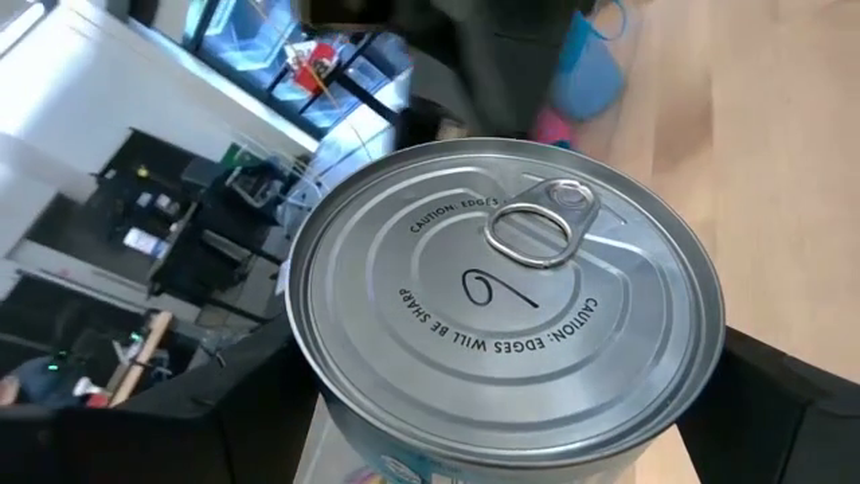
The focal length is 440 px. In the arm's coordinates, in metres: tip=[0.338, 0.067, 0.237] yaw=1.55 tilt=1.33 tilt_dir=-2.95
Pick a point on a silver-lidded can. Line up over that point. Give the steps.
Silver-lidded can: pixel (504, 316)
Spot straight below the gripper: (474, 322)
Error right in the image ≈ 0.016 m
Error up in the image ≈ -0.016 m
Image right, in the arm's axes = (cos(yaw), sin(yaw)) = (cos(1.55), sin(1.55)) = (0.021, 1.000)
Image up, in the arm's axes = (-sin(yaw), cos(yaw)) = (-1.000, 0.021)
Move = error right × image right + error up × image up = 0.016 × (0.021, 1.000) + (-0.016) × (-1.000, 0.021) = (0.016, 0.016) m
New position = tip + move = (0.338, 0.067) + (0.016, 0.016) = (0.354, 0.083) m
Distance to move = √(0.016² + 0.016²) = 0.023 m
Lined up before the move (within 0.02 m)? 0.023 ≥ 0.02, so no
